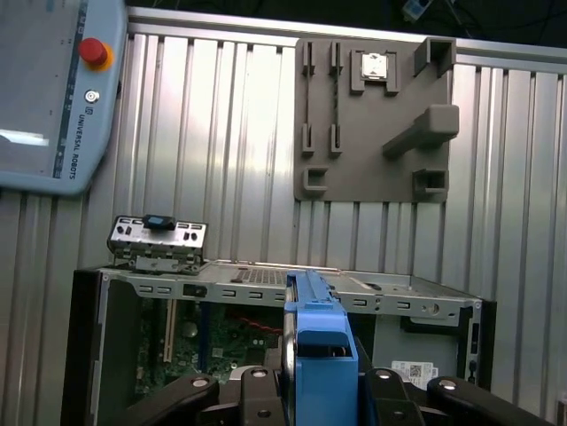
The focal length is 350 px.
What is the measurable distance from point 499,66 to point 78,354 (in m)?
0.598

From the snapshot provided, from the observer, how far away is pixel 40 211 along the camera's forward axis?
1.480ft

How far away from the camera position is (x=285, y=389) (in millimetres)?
113

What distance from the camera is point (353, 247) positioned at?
468 millimetres

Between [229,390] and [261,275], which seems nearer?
[229,390]

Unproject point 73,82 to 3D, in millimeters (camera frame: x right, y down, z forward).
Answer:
(-258, -164, 426)

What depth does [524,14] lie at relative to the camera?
1.272 metres

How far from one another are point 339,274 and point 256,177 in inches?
6.49

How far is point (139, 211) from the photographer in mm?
455

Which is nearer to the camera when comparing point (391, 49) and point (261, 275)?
point (261, 275)

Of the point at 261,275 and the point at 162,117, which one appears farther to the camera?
the point at 162,117

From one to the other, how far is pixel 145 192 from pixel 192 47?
202mm

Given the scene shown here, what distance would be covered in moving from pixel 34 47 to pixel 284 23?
316mm

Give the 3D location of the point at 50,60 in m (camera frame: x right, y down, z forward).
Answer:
(-0.286, -0.192, 0.427)

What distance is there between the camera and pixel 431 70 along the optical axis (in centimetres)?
46.9

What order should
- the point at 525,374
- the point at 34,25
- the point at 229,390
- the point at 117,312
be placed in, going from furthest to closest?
the point at 525,374, the point at 34,25, the point at 117,312, the point at 229,390

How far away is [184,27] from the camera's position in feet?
1.521

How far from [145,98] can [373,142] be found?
30.5 cm

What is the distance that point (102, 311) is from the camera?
289 mm

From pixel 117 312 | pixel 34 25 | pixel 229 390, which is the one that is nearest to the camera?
pixel 229 390

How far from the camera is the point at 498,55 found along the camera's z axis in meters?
0.480

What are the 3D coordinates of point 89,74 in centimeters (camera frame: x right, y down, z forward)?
(-23.5, -17.2, 42.2)

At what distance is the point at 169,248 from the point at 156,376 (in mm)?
205
